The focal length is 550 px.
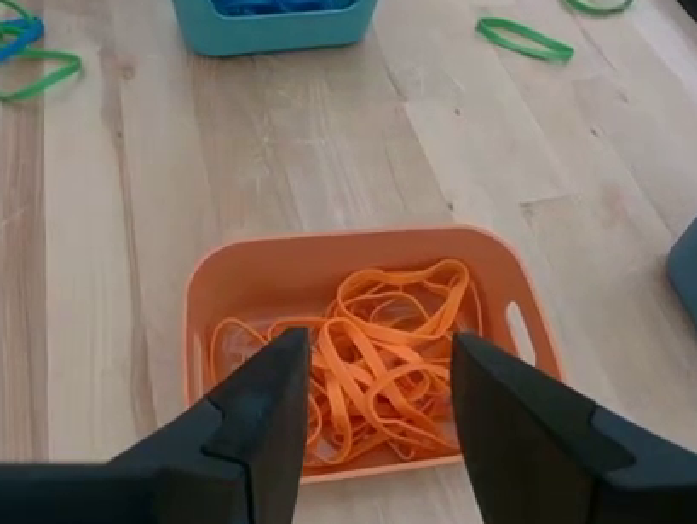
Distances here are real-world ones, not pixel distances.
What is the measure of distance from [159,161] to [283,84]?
105mm

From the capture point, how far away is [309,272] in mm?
267

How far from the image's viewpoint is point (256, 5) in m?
0.381

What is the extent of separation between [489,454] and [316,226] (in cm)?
24.6

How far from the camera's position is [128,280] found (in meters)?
0.290

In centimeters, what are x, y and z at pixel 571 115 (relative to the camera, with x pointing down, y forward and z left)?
(-10.7, 40.6, -16.3)

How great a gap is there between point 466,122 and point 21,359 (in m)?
0.307

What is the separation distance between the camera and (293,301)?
0.917 feet

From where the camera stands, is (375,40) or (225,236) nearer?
(225,236)

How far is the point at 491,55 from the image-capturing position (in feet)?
1.406

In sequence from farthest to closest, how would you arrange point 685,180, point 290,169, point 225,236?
point 685,180 → point 290,169 → point 225,236

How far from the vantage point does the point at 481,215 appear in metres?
0.345

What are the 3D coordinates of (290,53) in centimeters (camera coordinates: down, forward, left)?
(-15.1, 39.9, 4.2)

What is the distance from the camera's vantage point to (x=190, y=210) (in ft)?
1.042

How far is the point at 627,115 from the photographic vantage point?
0.414 meters

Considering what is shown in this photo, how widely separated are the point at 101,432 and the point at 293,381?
208 mm

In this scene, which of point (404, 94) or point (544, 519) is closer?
point (544, 519)

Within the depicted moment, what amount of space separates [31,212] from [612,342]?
0.333 m

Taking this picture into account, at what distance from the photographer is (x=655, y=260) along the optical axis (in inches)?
13.68

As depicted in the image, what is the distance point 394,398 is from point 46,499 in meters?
0.220

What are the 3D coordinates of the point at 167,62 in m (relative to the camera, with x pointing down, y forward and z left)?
(-0.138, 0.376, 0.125)

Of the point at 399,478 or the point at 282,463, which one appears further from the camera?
the point at 399,478

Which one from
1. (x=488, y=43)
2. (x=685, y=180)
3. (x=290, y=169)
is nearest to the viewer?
(x=290, y=169)
